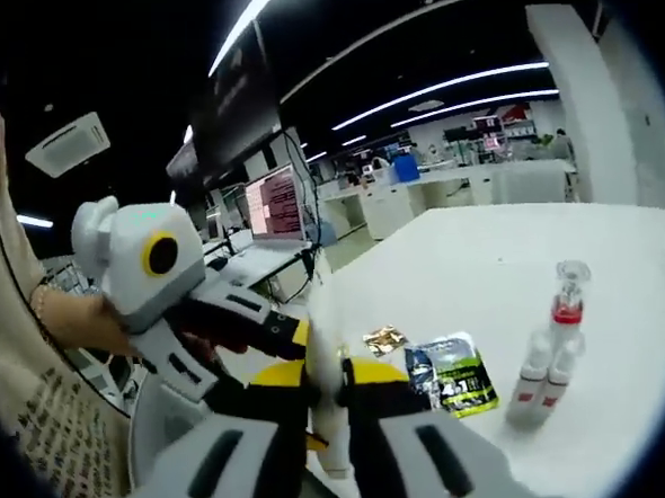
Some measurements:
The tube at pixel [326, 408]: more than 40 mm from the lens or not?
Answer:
Yes.
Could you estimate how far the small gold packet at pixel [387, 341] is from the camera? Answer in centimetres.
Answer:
Looks like 38.9 cm.
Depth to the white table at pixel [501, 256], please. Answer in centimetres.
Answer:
Close to 50.4 cm.
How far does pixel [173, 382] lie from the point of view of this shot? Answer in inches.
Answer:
3.7 in from the camera.
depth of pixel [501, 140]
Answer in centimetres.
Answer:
Maybe 348.8 cm.
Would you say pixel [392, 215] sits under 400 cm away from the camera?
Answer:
Yes.
